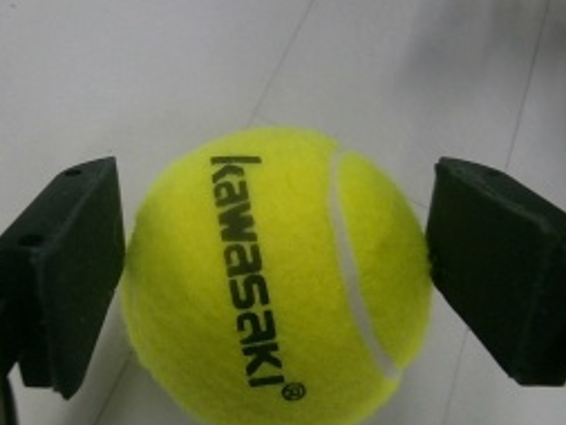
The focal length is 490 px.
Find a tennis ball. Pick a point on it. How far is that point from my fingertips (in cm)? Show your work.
Where the fingertips would meet: pixel (265, 214), depth ≈ 10.8 cm
Tennis ball: pixel (278, 285), depth ≈ 8.2 cm
Ahead = object depth - fingertip depth = 8.2 - 10.8 = -2.6 cm
Right of the fingertips ≈ 0.1 cm
Down from the fingertips ≈ 1.3 cm
Total distance = sqrt(ahead^2 + right^2 + down^2) = sqrt((-2.6)^2 + 0.1^2 + 1.3^2) = 2.9 cm
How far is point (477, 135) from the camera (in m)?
0.182
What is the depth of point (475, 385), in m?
0.149
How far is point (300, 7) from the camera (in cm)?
18.0
